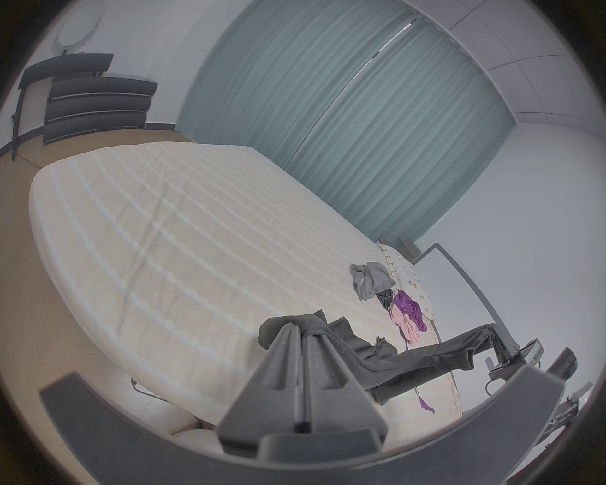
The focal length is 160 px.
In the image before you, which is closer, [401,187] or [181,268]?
[181,268]

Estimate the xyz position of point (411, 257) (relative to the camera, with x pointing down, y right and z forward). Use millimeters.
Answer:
(165, 1169, 1549)

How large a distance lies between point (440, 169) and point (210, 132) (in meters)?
2.603

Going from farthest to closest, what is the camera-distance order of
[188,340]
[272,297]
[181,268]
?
[272,297]
[181,268]
[188,340]

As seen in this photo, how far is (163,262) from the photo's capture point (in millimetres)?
269

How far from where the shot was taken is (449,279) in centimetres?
104.1

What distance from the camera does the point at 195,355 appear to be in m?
0.203

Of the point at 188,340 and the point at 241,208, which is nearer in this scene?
the point at 188,340

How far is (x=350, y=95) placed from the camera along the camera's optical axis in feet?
3.846

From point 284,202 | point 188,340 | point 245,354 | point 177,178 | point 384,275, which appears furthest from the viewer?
point 284,202

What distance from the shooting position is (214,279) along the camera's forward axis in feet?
1.066

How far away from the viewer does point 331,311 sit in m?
0.480

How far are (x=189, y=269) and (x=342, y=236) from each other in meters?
0.893

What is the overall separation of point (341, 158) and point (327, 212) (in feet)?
2.300

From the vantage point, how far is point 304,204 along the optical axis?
3.304 ft

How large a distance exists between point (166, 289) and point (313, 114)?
68.21 inches

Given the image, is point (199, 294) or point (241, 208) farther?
point (241, 208)

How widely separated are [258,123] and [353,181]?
3.753 ft

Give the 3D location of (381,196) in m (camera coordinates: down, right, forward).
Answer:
(-0.481, 0.832, 1.590)

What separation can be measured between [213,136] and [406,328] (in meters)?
2.429

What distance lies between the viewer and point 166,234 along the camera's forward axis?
0.311m

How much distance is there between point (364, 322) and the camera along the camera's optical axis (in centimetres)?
53.7

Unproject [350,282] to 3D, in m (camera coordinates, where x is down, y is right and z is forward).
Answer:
(0.175, 0.208, 0.679)
